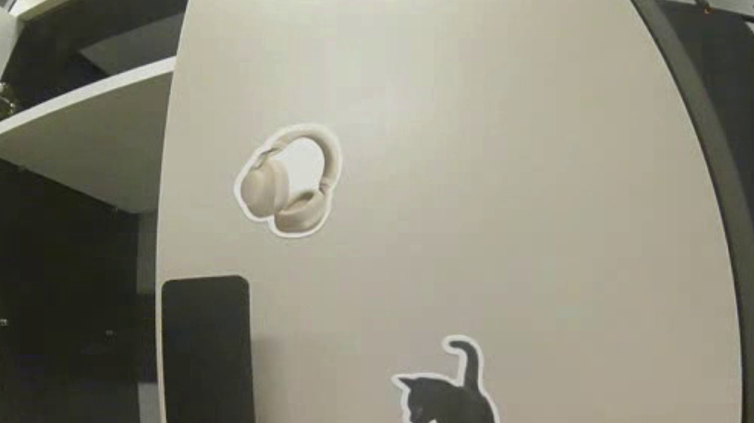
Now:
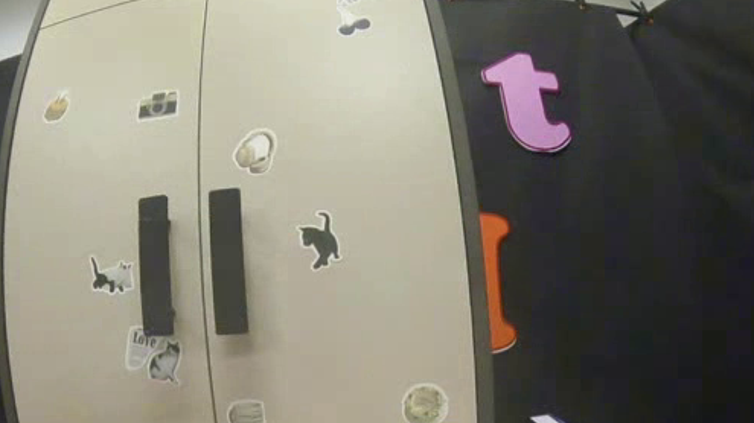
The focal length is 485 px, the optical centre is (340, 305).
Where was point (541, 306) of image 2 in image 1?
hidden
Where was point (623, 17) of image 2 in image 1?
[752, 24]
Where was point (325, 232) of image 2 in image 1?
[473, 383]
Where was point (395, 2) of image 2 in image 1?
out of view
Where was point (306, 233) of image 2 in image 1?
[429, 387]
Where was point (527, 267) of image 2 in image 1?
hidden
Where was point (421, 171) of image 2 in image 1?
[671, 236]
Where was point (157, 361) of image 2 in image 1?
out of view
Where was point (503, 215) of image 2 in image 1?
hidden
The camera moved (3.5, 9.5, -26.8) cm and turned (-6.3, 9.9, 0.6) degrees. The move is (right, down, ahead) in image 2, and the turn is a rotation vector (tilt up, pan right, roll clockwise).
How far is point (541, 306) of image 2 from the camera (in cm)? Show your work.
Same point in image 1: hidden, so can't triangulate
Estimated depth ≈ 97.4 cm
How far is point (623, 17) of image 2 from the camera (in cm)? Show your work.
Same point in image 1: (752, 24)
Lens distortion: too large to triangulate
Estimated depth ≈ 93.8 cm
